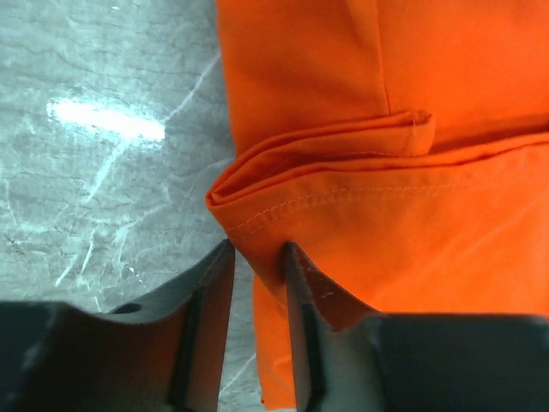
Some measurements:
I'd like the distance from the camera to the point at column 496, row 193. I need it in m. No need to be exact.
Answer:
Depth: 0.16 metres.
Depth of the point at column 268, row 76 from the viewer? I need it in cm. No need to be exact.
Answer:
Looks like 13 centimetres.
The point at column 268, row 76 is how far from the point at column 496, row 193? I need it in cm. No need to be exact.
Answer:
It comes to 12 centimetres.
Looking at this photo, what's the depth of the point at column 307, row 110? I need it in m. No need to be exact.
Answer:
0.13 metres or so.
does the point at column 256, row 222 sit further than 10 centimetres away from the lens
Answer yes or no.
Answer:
Yes
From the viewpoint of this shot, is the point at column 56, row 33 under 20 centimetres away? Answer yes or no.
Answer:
Yes
